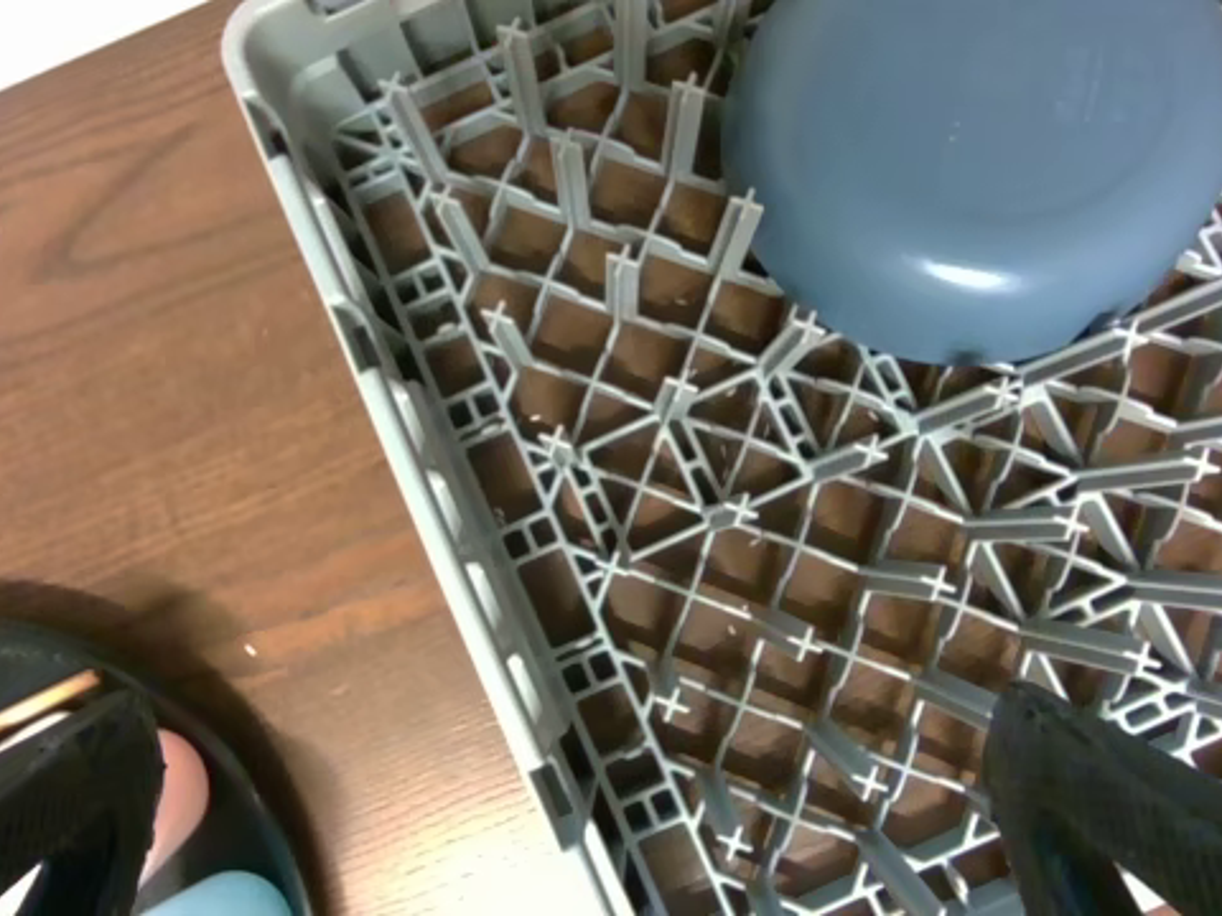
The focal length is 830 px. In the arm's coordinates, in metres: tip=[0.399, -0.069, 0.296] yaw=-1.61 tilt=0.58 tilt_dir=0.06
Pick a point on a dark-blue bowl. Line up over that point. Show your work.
Dark-blue bowl: pixel (981, 153)
Where the gripper would land: (609, 620)
Gap right in the picture ≈ 0.138 m
Gap up in the picture ≈ 0.173 m
Picture right, in the arm's axes = (cos(yaw), sin(yaw)) = (cos(-1.61), sin(-1.61)) = (-0.039, -0.999)
Picture up, in the arm's axes = (-sin(yaw), cos(yaw)) = (0.999, -0.039)
Move = gap right × picture right + gap up × picture up = 0.138 × (-0.039, -0.999) + 0.173 × (0.999, -0.039) = (0.167, -0.145) m
Target = tip + move = (0.399, -0.069) + (0.167, -0.145) = (0.566, -0.214) m
Distance to move = √(0.167² + (-0.145)²) = 0.221 m
Lined up to begin with (within 0.02 m)? 0.221 ≥ 0.02, so no
